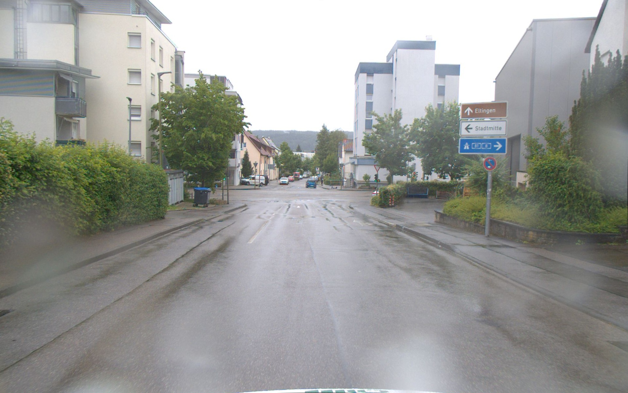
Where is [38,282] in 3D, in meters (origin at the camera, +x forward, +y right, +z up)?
(8.27, -4.40, -1.32)

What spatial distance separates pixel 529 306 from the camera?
24.4 ft

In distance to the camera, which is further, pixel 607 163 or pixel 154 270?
pixel 607 163

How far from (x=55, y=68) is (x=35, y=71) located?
2.04 m

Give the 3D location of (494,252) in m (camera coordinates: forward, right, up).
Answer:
(13.11, 4.35, -1.40)

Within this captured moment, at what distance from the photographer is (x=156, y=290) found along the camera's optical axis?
793 centimetres

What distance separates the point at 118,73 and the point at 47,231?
32.5 m

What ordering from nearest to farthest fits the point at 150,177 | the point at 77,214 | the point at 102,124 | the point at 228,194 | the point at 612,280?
the point at 612,280, the point at 77,214, the point at 150,177, the point at 102,124, the point at 228,194

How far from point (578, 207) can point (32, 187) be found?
44.7 feet

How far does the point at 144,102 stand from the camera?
42.2 metres

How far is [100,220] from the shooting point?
51.0 feet

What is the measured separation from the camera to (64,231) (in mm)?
13161

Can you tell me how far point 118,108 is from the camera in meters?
42.1

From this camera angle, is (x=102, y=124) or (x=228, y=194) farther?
(x=228, y=194)

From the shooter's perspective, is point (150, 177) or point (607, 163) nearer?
point (607, 163)

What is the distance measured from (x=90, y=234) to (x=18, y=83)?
963 inches

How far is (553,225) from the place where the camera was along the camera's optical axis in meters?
14.4

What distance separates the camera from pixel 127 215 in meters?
17.4

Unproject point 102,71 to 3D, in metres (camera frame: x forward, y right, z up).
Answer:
(41.77, -17.09, 9.13)

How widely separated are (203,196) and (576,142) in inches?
1041

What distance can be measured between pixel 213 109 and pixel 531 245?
32461 mm

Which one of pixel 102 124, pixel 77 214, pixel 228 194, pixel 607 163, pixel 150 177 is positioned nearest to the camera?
pixel 77 214

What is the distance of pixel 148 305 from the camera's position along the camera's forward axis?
703 cm
